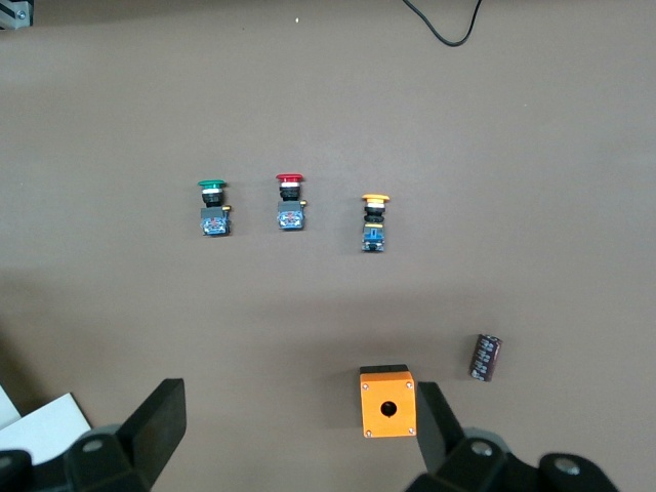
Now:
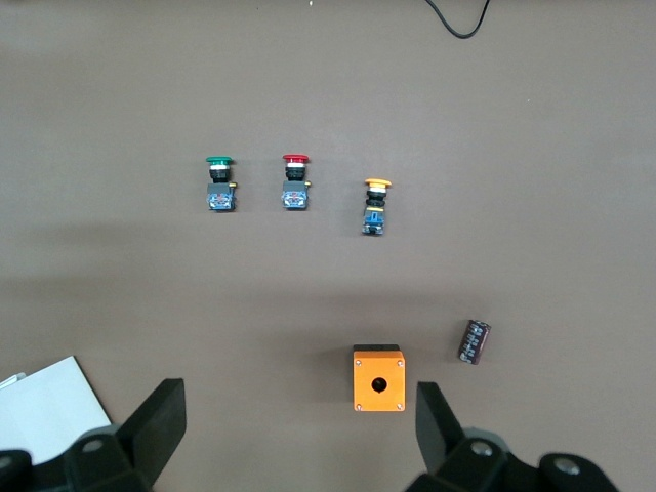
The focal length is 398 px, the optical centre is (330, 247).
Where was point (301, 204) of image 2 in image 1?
[298, 224]
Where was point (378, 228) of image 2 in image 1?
[378, 244]
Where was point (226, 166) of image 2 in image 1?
[218, 189]
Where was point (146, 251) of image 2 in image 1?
[141, 281]
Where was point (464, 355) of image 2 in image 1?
[476, 372]
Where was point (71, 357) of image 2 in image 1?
[67, 394]
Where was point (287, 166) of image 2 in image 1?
[281, 186]
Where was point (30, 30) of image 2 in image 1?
[16, 63]
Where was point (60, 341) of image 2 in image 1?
[56, 379]
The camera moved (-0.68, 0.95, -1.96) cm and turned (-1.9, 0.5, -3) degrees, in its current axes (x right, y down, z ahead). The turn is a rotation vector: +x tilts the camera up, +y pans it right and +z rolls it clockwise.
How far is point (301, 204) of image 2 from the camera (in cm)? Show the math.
In image 1: (298, 224)
Lens distortion: small
With the camera's turn undone = (298, 224) rotated by (1.9, -0.5, 3) degrees = (296, 209)
Shift in x = 296 - 301 = -5 px, too small to triangulate
Depth ≈ 57.8 cm
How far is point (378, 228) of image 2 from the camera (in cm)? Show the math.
In image 1: (378, 244)
Lens distortion: small
With the camera's turn undone = (378, 244) rotated by (1.9, -0.5, 3) degrees = (375, 233)
Shift in y = 233 - 228 = 5 px, too small to triangulate
Depth ≈ 57.3 cm
